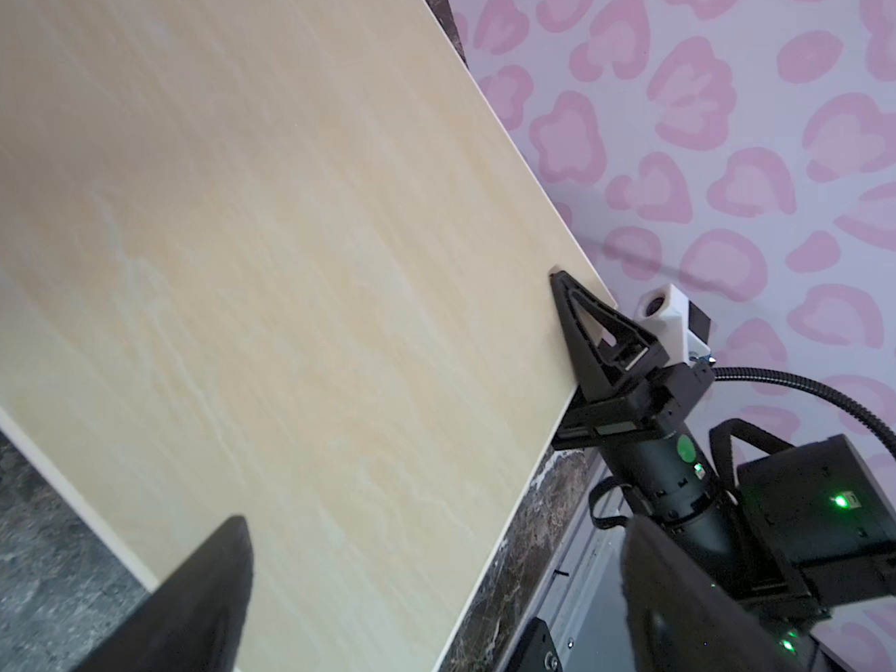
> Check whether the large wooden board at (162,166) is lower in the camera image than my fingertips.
No.
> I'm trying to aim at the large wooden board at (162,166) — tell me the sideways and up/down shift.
Left by 100 mm and up by 48 mm.
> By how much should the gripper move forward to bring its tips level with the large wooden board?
105 mm.
